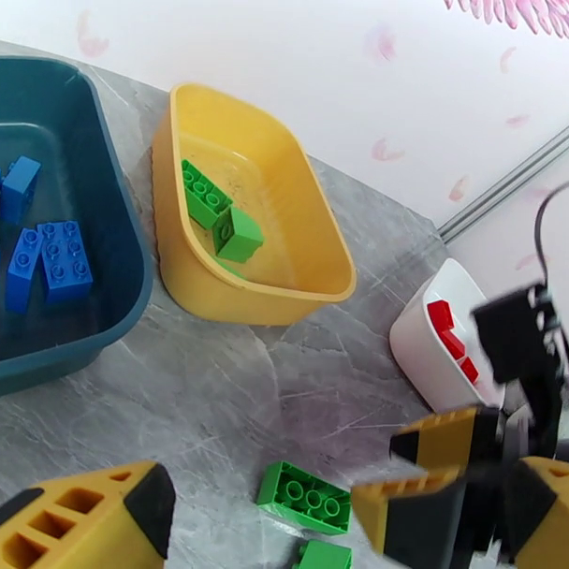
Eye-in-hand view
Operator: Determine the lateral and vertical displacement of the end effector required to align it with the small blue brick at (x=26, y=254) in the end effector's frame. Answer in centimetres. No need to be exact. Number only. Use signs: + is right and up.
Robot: (-17, 3)
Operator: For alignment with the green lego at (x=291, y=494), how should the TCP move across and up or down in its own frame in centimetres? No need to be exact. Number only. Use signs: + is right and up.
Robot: (-3, -14)
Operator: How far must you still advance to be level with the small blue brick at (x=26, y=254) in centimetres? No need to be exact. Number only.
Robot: 9
